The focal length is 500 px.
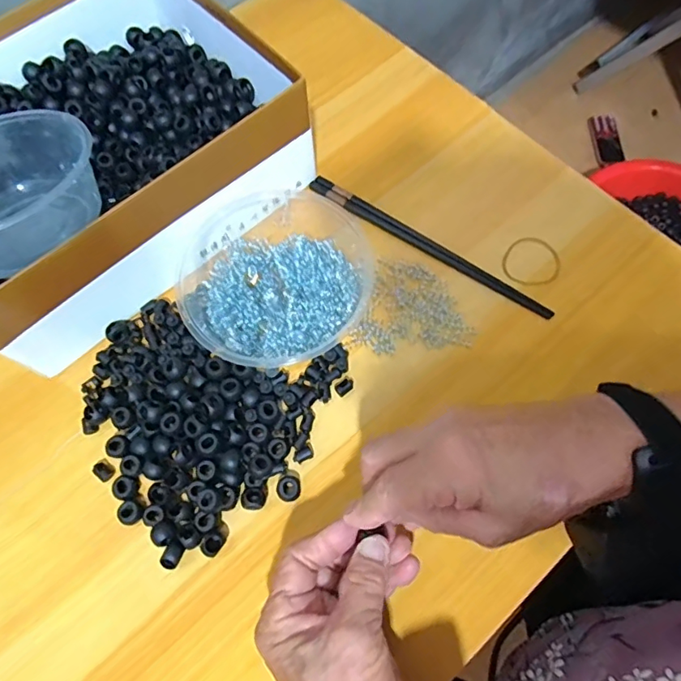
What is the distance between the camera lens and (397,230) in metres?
0.441

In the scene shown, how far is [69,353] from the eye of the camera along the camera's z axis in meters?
0.391

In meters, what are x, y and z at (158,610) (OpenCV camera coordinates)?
(-0.126, 0.186, 0.346)

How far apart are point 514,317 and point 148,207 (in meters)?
0.300

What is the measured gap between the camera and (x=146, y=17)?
468 millimetres

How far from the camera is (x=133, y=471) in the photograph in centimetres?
36.6

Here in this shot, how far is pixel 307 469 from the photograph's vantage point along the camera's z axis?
368 millimetres

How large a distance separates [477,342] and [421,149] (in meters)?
0.204

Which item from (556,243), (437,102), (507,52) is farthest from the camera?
(507,52)

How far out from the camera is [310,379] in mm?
388

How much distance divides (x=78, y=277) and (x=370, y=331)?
220 mm

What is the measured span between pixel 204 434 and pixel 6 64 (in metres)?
0.359

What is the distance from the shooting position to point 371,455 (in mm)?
284

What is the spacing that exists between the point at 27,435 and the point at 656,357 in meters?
0.498

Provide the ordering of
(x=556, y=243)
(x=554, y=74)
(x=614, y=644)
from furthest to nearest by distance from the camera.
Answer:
(x=554, y=74)
(x=556, y=243)
(x=614, y=644)

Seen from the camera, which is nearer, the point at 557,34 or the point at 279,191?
the point at 279,191

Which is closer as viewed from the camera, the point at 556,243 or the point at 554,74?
the point at 556,243

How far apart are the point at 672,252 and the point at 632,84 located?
97.4cm

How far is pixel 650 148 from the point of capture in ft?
3.910

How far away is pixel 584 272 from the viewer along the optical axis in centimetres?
41.7

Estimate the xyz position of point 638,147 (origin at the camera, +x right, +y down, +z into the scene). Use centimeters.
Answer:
(71.6, -46.5, 120.2)

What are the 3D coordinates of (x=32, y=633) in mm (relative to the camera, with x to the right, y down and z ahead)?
(-208, 198, 338)

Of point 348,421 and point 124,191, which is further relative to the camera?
point 124,191
